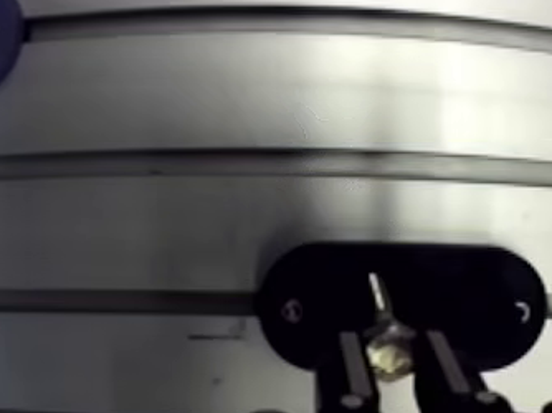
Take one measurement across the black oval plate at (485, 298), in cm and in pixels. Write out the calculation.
Physical span ≈ 10.6 cm
Edge pixels: (253, 305), (547, 308)
Apparent span = sqrt((547 - 253)^2 + (308 - 305)^2) = 294 px
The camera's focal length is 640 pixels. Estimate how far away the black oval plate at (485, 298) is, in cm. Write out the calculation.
Distance from the camera = focal length * physical span / apparent span = 640 * 10.6 / 294 = 23.1 cm
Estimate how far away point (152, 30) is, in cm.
20.4
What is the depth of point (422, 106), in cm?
20.7
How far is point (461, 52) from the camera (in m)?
0.202
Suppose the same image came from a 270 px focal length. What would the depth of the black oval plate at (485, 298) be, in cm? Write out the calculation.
Distance from the camera = focal length * physical span / apparent span = 270 * 10.6 / 294 = 9.7 cm
